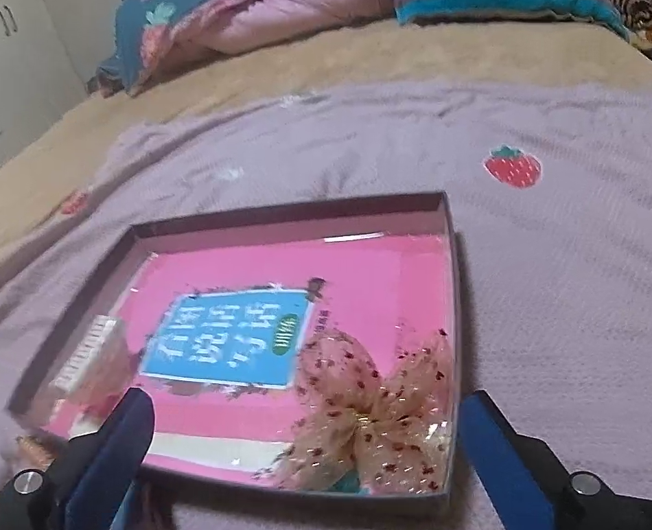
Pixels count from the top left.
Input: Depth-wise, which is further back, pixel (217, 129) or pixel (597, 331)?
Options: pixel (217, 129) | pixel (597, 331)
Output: pixel (217, 129)
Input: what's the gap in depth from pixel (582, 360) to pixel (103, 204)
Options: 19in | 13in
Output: 13in
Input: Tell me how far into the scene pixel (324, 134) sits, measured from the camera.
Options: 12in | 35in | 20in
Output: 20in
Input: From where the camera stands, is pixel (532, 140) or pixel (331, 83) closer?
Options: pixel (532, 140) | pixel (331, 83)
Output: pixel (532, 140)
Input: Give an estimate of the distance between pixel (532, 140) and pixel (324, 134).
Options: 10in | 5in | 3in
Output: 10in
